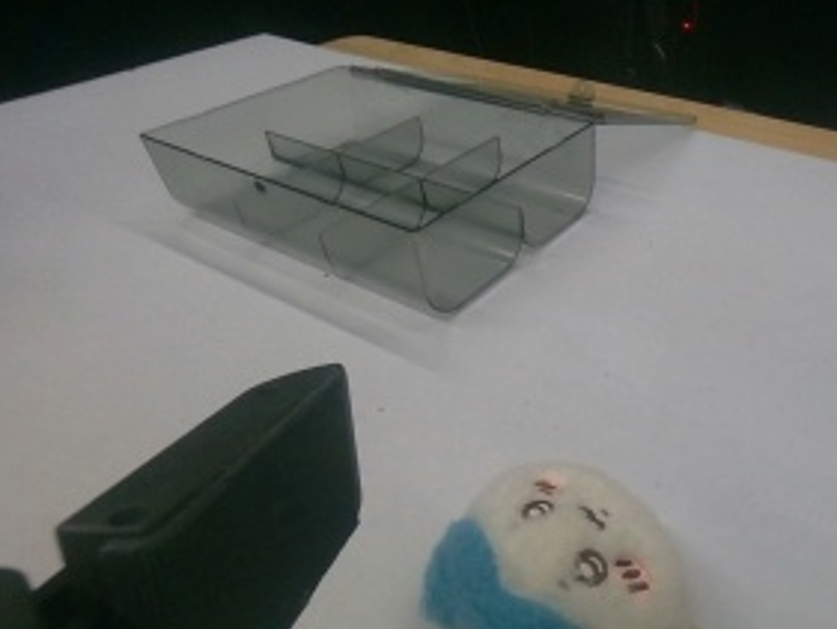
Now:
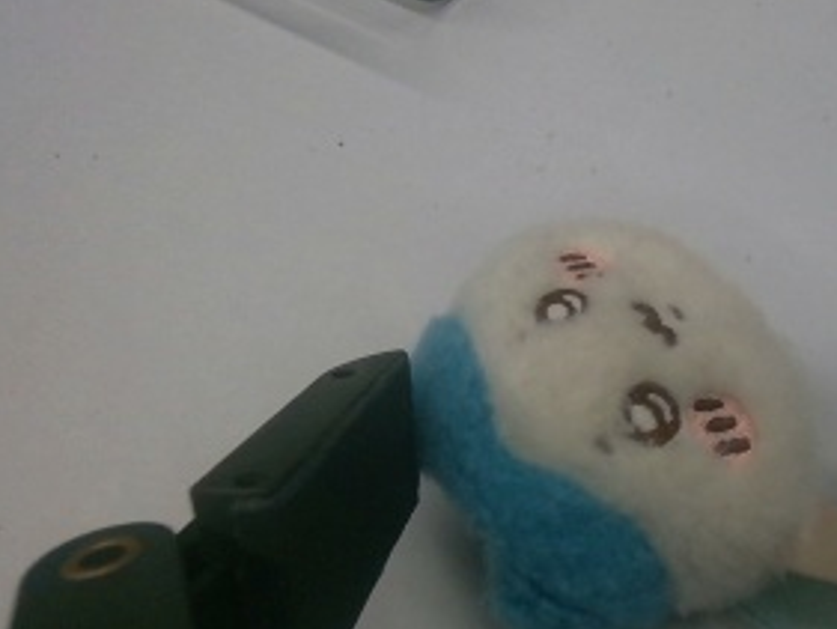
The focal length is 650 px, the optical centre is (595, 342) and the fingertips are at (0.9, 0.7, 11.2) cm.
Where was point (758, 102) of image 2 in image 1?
[666, 380]
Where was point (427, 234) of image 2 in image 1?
[440, 472]
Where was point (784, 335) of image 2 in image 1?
[671, 527]
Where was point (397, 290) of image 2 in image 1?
[419, 511]
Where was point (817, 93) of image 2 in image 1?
[706, 373]
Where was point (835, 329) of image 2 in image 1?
[712, 529]
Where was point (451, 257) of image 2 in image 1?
[457, 488]
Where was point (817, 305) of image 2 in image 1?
[701, 514]
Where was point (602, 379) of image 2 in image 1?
[563, 548]
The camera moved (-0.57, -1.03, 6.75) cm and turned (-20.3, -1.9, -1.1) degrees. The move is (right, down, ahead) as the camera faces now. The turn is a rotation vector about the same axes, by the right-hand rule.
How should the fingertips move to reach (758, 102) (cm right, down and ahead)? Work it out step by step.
In image 1: (666, 380)
Lens distortion: small
With the camera's turn undone = (666, 380) rotated by (20.3, 1.9, 1.1) degrees = (693, 145)
Parallax in x = 693 − 758 = -65 px
Pixels from centre = 693 − 595 = 98 px
Depth = (focal length × move right − pixels from centre × move ahead) / parallax = (650 × (-0.57) − 98 × 6.75) / (-65) = (-370.5 − 661.5) / (-65) = -1032 / (-65) = 15.9 cm
Right of the camera = (x − centre x) × depth / focal length = (758 − 595) × 15.9 / 650 = 4.0 cm
Down from the camera = (y − centre y) × depth / focal length = (102 − 342) × 15.9 / 650 = -5.9 cm
Offset = (right, down, depth) − fingertips = (4.0, -5.9, 15.9) − (0.9, 0.7, 11.2) = (3.1, -6.6, 4.7) cm
Between the fingers? no
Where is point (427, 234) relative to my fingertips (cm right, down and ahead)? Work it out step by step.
In image 1: (440, 472)
Lens distortion: small
With the camera's turn undone = (440, 472) rotated by (20.3, 1.9, 1.1) degrees = (464, 236)
Parallax in x = 464 − 427 = 37 px
Pixels from centre = 464 − 595 = -131 px
Depth = (focal length × move right − pixels from centre × move ahead) / parallax = (650 × (-0.57) − (-131) × 6.75) / 37 = (-370.5 − (-884.25)) / 37 = 513.75 / 37 = 13.9 cm
Right of the camera = (x − centre x) × depth / focal length = (427 − 595) × 13.9 / 650 = -3.6 cm
Down from the camera = (y − centre y) × depth / focal length = (234 − 342) × 13.9 / 650 = -2.3 cm
Offset = (right, down, depth) − fingertips = (-3.6, -2.3, 13.9) − (0.9, 0.7, 11.2) = (-4.5, -3.0, 2.7) cm
Between the fingers? no
